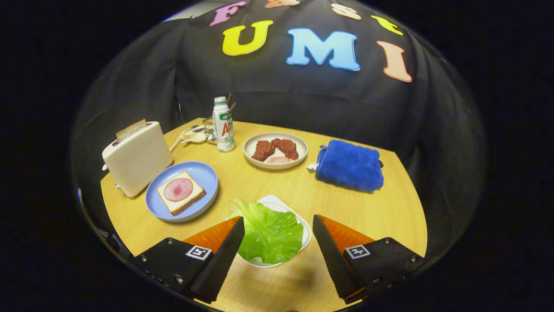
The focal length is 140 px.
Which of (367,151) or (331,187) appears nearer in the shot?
(331,187)

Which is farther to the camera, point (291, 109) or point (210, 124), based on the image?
point (291, 109)

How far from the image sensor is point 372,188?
27.6 cm

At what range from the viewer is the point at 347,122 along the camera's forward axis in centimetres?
59.7

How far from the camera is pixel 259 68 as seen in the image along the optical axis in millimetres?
546

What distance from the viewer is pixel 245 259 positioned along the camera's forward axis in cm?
14.7

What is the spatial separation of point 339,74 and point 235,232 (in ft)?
2.299

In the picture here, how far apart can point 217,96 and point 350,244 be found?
883 mm

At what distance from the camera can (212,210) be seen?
0.785 feet

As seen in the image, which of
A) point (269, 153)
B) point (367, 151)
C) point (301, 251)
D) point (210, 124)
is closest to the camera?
point (301, 251)

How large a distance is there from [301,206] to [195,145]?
0.484 metres

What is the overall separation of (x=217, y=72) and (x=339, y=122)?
29.04 inches

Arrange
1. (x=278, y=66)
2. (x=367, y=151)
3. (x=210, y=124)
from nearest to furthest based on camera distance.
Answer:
1. (x=367, y=151)
2. (x=210, y=124)
3. (x=278, y=66)

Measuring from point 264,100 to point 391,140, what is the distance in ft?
2.353

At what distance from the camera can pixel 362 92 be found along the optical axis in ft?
1.599

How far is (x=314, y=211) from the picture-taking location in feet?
0.822

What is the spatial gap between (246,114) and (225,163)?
1.428ft

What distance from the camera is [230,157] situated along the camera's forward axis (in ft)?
1.368

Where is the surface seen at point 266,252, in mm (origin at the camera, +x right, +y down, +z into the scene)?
(-21, 159, 159)

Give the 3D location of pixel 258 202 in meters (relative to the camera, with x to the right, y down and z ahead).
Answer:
(-0.044, 0.098, 0.258)

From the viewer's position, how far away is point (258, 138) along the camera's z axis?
1.644 feet

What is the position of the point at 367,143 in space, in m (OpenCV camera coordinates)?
(0.446, -0.090, 0.619)

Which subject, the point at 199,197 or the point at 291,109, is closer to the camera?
the point at 199,197
